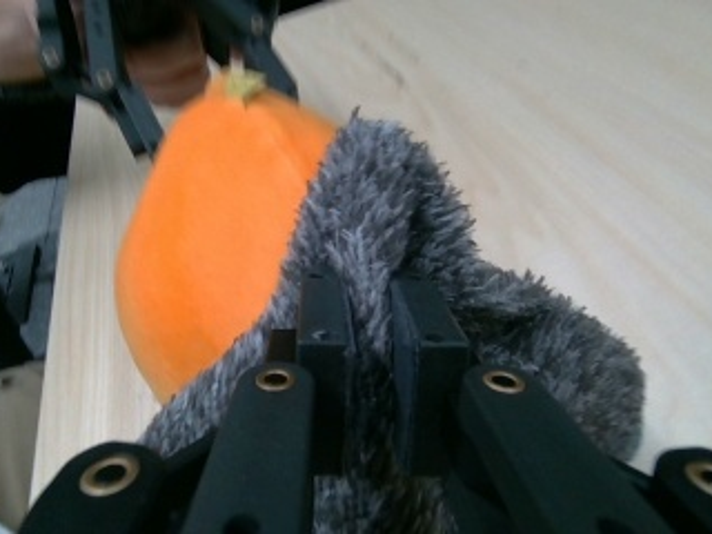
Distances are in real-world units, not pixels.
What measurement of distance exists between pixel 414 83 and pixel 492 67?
57 millimetres

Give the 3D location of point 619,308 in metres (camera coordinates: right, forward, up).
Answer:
(0.111, 0.215, -0.018)

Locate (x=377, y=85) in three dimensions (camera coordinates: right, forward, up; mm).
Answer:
(15, 369, 138)

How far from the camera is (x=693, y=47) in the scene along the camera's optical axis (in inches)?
13.35

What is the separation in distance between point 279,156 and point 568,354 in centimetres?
8.2

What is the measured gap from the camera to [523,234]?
0.822 feet

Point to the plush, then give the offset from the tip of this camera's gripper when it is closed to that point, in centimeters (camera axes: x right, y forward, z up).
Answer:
(210, 234), offset (-3.7, 1.1, 1.5)

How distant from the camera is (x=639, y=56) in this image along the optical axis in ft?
1.121

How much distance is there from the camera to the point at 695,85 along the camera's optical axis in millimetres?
312

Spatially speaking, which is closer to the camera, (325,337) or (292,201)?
(325,337)

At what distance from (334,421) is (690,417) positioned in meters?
0.167

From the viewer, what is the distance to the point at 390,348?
3.36 inches

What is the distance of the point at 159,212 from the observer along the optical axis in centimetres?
14.4

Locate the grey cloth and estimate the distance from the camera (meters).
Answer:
(421, 223), 0.095 meters

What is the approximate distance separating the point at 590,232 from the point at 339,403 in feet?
0.695

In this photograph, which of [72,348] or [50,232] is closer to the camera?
[72,348]

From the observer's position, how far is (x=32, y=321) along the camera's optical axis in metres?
1.163

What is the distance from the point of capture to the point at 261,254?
11.4 cm
